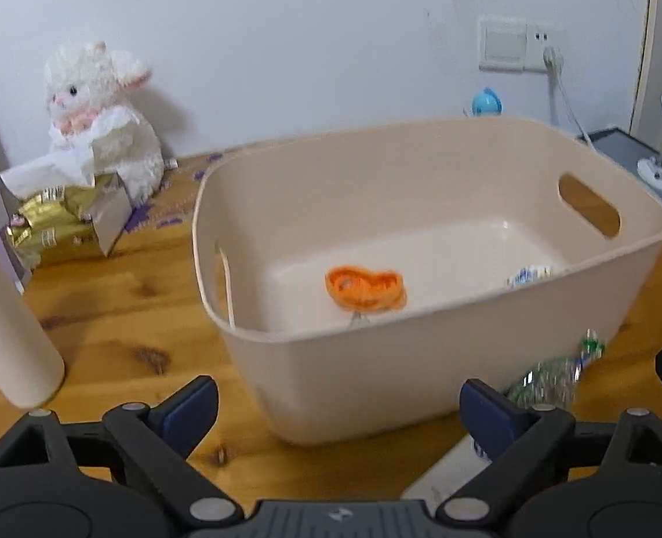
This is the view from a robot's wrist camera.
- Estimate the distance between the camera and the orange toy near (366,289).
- About 34.7 centimetres from the camera.
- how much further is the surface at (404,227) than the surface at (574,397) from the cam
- 13.9 centimetres behind.
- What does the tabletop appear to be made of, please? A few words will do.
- Wood, by the look of it
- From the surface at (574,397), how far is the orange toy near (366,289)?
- About 18.3 centimetres apart.
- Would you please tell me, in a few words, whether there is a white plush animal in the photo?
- Yes, at the upper left
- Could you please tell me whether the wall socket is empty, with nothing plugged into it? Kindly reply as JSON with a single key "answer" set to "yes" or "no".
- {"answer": "no"}
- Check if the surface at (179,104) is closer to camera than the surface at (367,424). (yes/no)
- no
